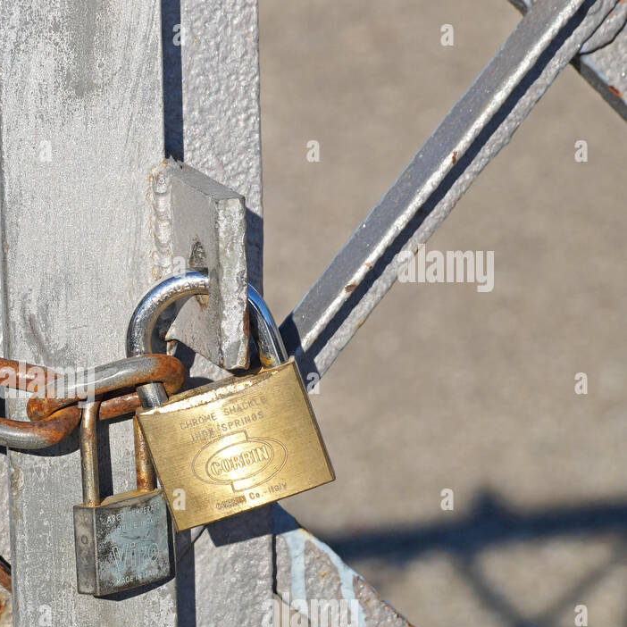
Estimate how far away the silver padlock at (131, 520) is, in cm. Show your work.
Edge pixels: (96, 401), (96, 596)
Real size ≈ 6.8 cm
Size in pixels = 596 − 401 = 195 px
Focal length ≈ 3550 px
Distance from the camera = focal length × real size / size in pixels = 3550 × 6.8 / 195 = 123.8 cm
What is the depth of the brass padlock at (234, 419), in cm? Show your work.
Edge pixels: (176, 275), (254, 509)
Real size ≈ 8.6 cm
Size in pixels = √((254 − 176)² + (509 − 275)²) = 247 px
Distance from the camera = focal length × real size / size in pixels = 3550 × 8.6 / 247 = 123.6 cm
